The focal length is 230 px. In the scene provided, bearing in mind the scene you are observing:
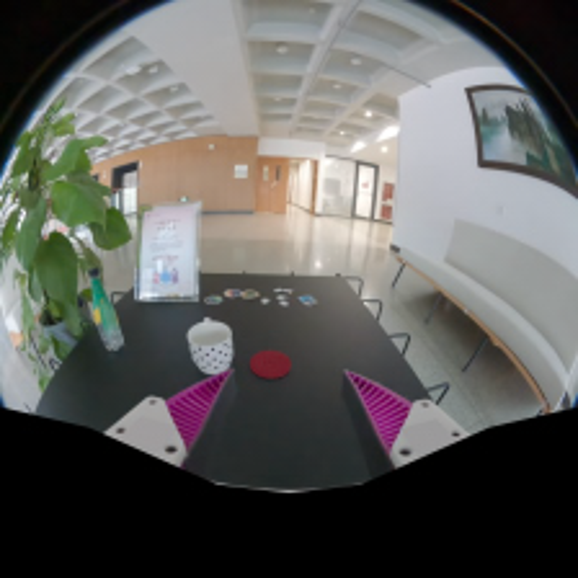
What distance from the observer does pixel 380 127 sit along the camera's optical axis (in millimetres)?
4378

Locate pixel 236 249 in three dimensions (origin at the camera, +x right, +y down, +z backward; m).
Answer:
(-0.794, -0.588, -3.278)

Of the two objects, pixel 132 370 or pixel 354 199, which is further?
pixel 354 199

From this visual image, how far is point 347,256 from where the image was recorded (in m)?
3.024

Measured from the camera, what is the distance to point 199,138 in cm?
587.1

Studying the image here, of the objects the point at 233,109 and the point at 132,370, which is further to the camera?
the point at 233,109

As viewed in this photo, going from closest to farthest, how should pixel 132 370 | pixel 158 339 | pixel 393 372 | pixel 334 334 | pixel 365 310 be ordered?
pixel 132 370 → pixel 393 372 → pixel 158 339 → pixel 334 334 → pixel 365 310

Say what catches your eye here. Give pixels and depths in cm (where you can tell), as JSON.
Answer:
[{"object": "white sign stand", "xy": [169, 251], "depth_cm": 66.8}, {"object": "dark round table", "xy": [285, 427], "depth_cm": 32.4}, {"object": "leafy green plant", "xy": [52, 220]}, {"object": "white patterned cup", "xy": [210, 347], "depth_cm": 38.1}, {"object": "green label", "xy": [107, 316], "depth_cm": 38.4}]

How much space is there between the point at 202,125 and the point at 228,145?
1.413 metres

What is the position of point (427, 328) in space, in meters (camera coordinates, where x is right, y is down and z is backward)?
(0.949, 0.280, -1.330)

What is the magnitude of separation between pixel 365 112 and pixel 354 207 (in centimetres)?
369.3

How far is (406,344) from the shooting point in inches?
24.51

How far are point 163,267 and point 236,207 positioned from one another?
274.33 inches

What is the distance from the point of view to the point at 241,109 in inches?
148.55

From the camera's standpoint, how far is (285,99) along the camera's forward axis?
3.848 metres

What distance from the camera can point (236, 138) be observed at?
608.3cm

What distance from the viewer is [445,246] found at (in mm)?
2222

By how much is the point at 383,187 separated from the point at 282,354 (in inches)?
326.68
